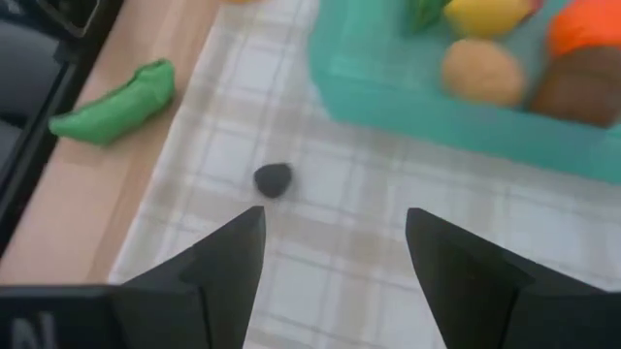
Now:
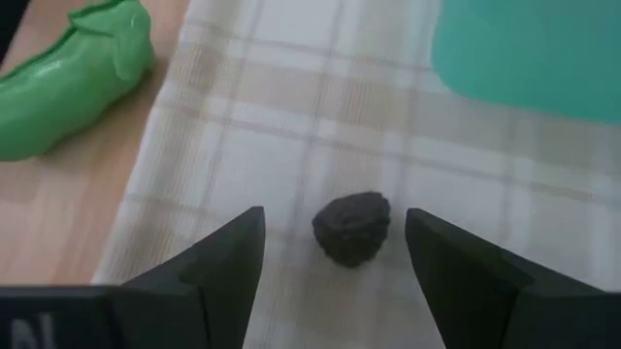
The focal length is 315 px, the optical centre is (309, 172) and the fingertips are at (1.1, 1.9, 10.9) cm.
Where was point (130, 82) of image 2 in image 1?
[161, 104]
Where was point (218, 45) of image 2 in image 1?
[212, 87]
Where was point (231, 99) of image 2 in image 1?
[217, 116]
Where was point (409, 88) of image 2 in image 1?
[310, 115]
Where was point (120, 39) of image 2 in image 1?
[159, 83]
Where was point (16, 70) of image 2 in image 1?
[102, 97]
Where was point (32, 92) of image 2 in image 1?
[112, 108]
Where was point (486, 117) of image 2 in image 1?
[347, 130]
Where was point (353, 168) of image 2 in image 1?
[277, 154]
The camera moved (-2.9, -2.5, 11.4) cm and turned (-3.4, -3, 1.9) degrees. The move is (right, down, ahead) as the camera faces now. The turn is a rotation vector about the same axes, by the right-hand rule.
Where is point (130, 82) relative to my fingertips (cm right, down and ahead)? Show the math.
Match in image 1: (161, 104)
Lens distortion: small
Corrected for the turn = (161, 104) rotated by (3.4, 3, -1.9) degrees = (176, 91)
Shift in x = 176 − 130 = 46 px
Pixels from centre = 176 − 309 = -133 px
Depth = (focal length × move right − pixels from centre × move ahead) / shift = (315 × (-2.9) − (-133) × 11.4) / 46 = (-913.5 − (-1516.2)) / 46 = 602.7 / 46 = 13.1 cm
Right of the camera = (x − centre x) × depth / focal length = (130 − 309) × 13.1 / 315 = -7.4 cm
Down from the camera = (y − centre y) × depth / focal length = (82 − 172) × 13.1 / 315 = -3.7 cm
From the fingertips = (right, down, depth) − fingertips = (-7.4, -3.7, 13.1) − (1.1, 1.9, 10.9) = (-8.5, -5.6, 2.2) cm
If I closed now, would that point be between the fingertips? no
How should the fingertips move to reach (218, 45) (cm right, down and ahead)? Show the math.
Match in image 1: (212, 87)
Lens distortion: small
Corrected for the turn = (212, 87) rotated by (3.4, 3, -1.9) degrees = (225, 71)
Shift in y = 71 − 45 = 26 px
Pixels from centre = 71 − 172 = -101 px
Depth = (focal length × move down − pixels from centre × move ahead) / shift = (315 × (-2.5) − (-101) × 11.4) / 26 = (-787.5 − (-1151.4)) / 26 = 363.9 / 26 = 14.0 cm
Right of the camera = (x − centre x) × depth / focal length = (218 − 309) × 14.0 / 315 = -4.0 cm
Down from the camera = (y − centre y) × depth / focal length = (45 − 172) × 14.0 / 315 = -5.6 cm
From the fingertips = (right, down, depth) − fingertips = (-4.0, -5.6, 14.0) − (1.1, 1.9, 10.9) = (-5.1, -7.5, 3.1) cm
If I closed now, would that point be between the fingertips? no
